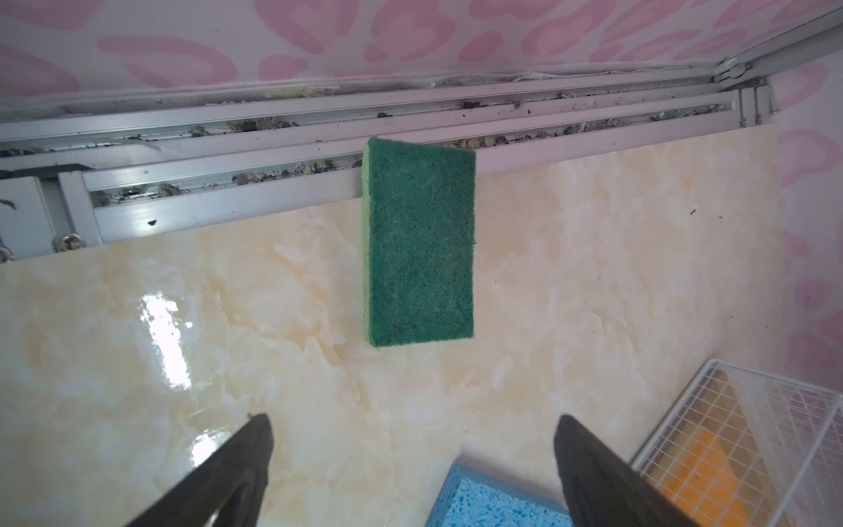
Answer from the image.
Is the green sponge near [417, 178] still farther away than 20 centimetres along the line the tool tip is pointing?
no
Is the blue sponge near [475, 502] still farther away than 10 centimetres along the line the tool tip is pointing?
no
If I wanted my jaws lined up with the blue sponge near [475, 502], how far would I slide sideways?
4.7 centimetres right
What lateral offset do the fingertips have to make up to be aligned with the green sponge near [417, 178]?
0.6 centimetres right
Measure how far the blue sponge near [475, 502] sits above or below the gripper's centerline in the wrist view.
14.5 centimetres down
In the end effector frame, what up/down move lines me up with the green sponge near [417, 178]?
5.0 centimetres up
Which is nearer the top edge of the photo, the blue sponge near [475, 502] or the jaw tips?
the jaw tips
